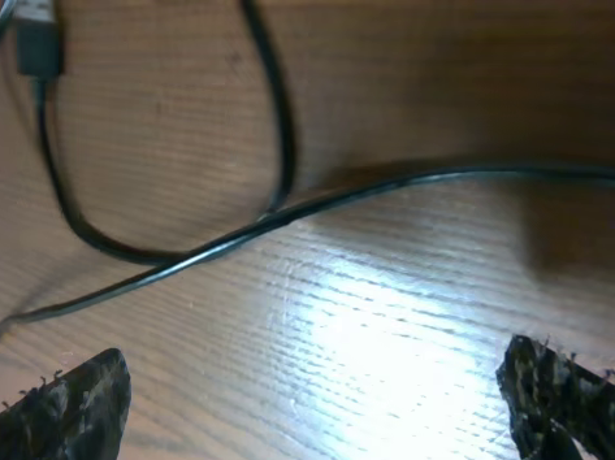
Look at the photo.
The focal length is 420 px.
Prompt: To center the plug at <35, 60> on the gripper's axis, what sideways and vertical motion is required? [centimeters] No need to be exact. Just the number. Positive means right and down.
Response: (-11, -6)

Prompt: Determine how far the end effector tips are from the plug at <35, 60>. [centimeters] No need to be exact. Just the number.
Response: 18

